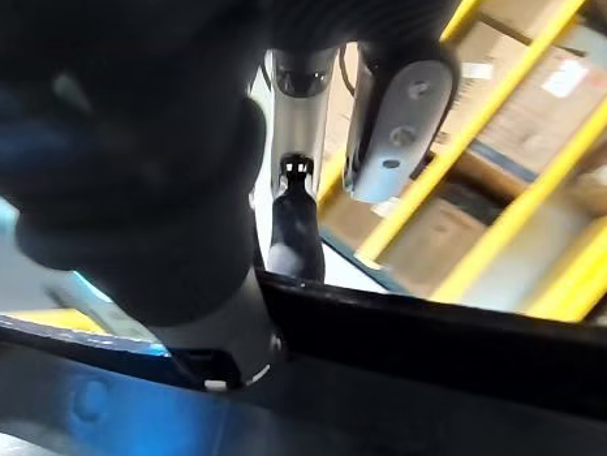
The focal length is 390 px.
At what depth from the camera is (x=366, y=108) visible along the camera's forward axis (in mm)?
98

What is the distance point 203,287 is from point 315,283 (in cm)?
5.0

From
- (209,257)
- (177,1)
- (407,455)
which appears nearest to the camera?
(177,1)

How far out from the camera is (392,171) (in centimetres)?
12.7

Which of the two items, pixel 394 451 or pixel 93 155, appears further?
pixel 394 451

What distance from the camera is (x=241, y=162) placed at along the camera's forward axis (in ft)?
0.205

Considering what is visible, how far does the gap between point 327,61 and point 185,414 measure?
12.1cm

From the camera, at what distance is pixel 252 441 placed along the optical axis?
0.120 meters

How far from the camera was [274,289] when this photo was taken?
117mm

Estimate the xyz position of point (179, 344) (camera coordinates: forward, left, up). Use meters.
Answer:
(0.090, 0.029, -0.028)

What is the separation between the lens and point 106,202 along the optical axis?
0.055 m

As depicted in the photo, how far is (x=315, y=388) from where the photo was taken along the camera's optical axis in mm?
126

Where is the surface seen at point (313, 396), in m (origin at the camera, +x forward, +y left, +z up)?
(0.125, -0.003, -0.054)

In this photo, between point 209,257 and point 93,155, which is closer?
point 93,155

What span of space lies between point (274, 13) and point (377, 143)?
5.4 centimetres

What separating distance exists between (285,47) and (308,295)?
6.8cm

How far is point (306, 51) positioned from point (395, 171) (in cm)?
6.4

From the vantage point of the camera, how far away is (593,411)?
0.109 metres

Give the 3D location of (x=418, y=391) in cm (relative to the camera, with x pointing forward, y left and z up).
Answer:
(12.0, -3.4, -4.9)

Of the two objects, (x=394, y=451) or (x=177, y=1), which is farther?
(x=394, y=451)

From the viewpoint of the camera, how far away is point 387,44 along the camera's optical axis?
0.076 m

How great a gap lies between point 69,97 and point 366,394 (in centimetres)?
11.3

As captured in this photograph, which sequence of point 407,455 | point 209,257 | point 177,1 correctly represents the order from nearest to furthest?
point 177,1, point 209,257, point 407,455
